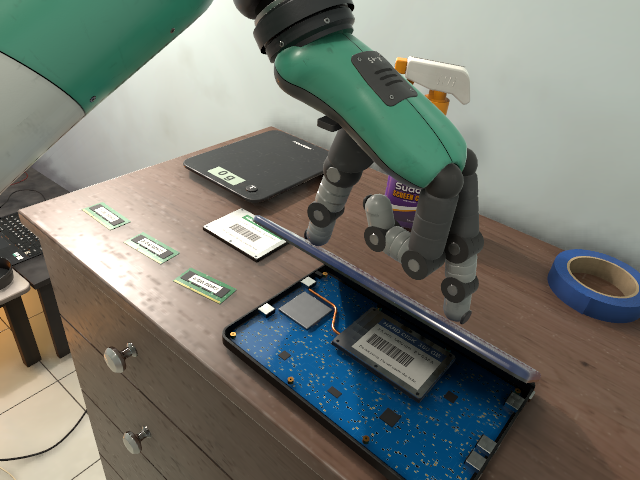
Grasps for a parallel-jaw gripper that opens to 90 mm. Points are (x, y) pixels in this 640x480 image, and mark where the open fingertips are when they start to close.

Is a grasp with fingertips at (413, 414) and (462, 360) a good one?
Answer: No

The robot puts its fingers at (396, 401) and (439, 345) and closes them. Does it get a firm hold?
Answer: Yes

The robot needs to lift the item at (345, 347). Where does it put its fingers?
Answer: [[365, 378], [417, 332]]

